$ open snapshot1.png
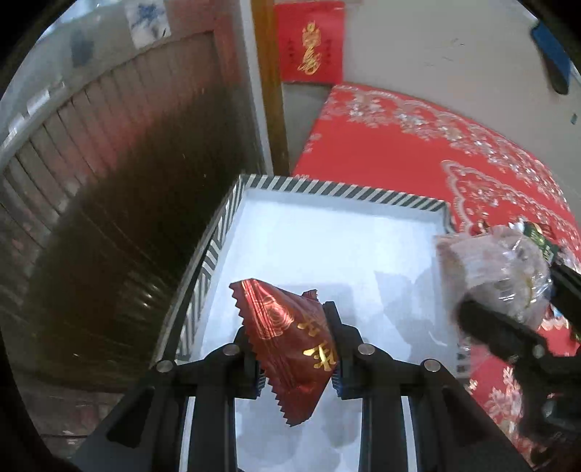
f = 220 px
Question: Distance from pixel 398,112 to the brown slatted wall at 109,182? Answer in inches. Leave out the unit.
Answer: 21.1

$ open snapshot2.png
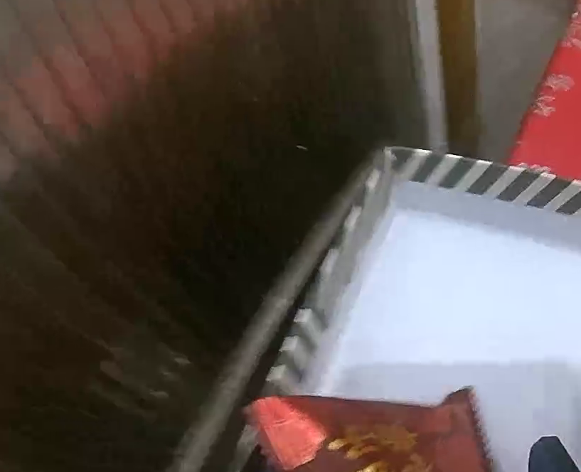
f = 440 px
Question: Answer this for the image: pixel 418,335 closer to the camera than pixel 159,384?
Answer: Yes.

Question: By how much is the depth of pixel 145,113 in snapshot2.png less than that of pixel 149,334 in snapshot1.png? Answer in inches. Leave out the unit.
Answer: 1.9

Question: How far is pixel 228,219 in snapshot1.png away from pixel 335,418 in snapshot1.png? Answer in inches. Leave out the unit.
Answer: 7.7

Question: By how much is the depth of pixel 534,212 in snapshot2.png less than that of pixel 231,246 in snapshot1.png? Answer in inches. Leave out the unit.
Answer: 2.3

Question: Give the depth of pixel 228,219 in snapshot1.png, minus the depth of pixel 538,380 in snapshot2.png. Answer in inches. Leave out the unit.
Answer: 2.9

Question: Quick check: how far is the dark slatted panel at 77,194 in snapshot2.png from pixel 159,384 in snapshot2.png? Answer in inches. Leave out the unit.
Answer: 6.6

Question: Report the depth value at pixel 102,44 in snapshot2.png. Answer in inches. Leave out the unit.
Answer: 9.1

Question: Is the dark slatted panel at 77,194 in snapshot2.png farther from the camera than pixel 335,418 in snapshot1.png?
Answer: Yes.

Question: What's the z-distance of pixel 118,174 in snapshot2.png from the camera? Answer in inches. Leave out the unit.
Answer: 10.6

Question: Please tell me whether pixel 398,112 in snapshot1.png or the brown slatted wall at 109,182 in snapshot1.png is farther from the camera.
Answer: pixel 398,112 in snapshot1.png

